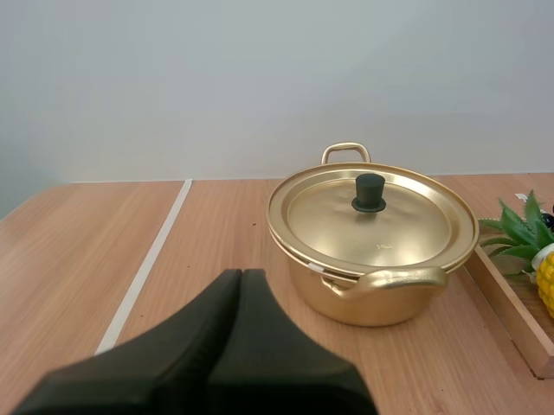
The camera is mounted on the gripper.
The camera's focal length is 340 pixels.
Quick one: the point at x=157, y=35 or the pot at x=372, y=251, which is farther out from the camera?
the point at x=157, y=35
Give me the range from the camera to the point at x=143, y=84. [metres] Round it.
0.43 metres
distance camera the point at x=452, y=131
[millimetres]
454 millimetres
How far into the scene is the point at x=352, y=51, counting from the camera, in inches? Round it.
16 inches
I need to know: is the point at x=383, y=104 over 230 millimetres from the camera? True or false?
true
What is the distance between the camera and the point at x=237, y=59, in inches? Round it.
16 inches
